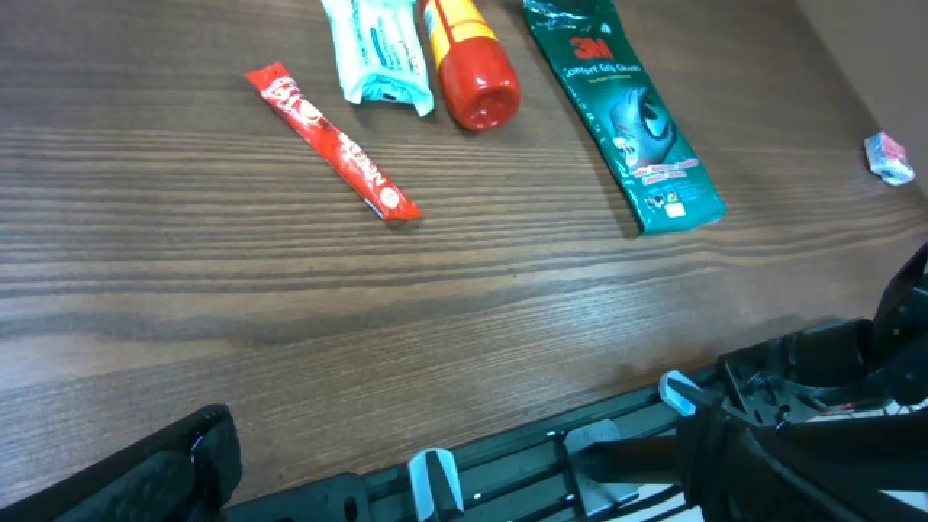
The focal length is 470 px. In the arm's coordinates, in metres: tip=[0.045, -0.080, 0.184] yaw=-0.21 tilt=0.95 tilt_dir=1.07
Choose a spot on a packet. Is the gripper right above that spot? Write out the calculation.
Packet: pixel (379, 50)
Spot straight below the gripper: (326, 460)
Gap right in the picture ≈ -0.003 m
Gap up in the picture ≈ 0.287 m
Picture right, in the arm's axes = (cos(yaw), sin(yaw)) = (cos(-0.21), sin(-0.21)) = (0.978, -0.208)
Picture up, in the arm's axes = (-sin(yaw), cos(yaw)) = (0.208, 0.978)
Move = gap right · picture right + gap up · picture up = -0.003 · (0.978, -0.208) + 0.287 · (0.208, 0.978) = (0.057, 0.281) m
Goal = tip + move = (0.045, -0.080) + (0.057, 0.281) = (0.102, 0.201) m
Distance to move = √(0.057² + 0.281²) = 0.287 m
Lined up (within 0.02 m)? 0.287 ≥ 0.02, so no
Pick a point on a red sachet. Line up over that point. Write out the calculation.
Red sachet: pixel (340, 151)
Spot straight below the gripper: (326, 460)
Gap right in the picture ≈ -0.019 m (as if seen from straight overhead; perspective puts the point's pixel right of the landing spot)
Gap up in the picture ≈ 0.198 m
Picture right, in the arm's axes = (cos(yaw), sin(yaw)) = (cos(-0.21), sin(-0.21)) = (0.978, -0.208)
Picture up, in the arm's axes = (-sin(yaw), cos(yaw)) = (0.208, 0.978)
Move = gap right · picture right + gap up · picture up = -0.019 · (0.978, -0.208) + 0.198 · (0.208, 0.978) = (0.023, 0.198) m
Goal = tip + move = (0.045, -0.080) + (0.023, 0.198) = (0.068, 0.118) m
Distance to move = √(0.023² + 0.198²) = 0.199 m
Lined up already (within 0.02 m)? 0.199 ≥ 0.02, so no
